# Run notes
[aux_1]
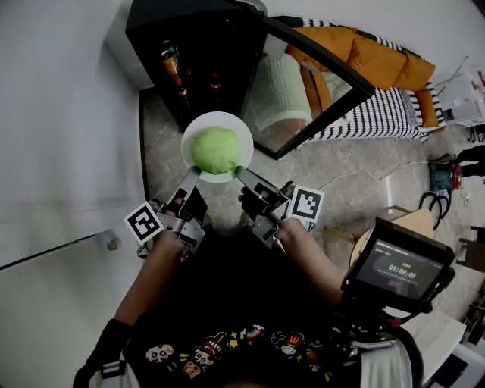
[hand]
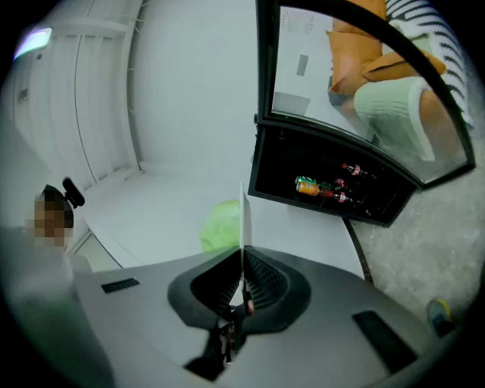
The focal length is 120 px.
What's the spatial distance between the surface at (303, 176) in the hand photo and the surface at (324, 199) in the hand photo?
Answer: about 7.1 inches
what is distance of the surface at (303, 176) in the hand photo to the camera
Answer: about 25.1 inches
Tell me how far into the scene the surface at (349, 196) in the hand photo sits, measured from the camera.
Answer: about 19.3 inches
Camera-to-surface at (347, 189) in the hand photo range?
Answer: about 20.0 inches
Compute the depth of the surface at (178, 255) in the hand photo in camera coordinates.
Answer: about 23.6 inches
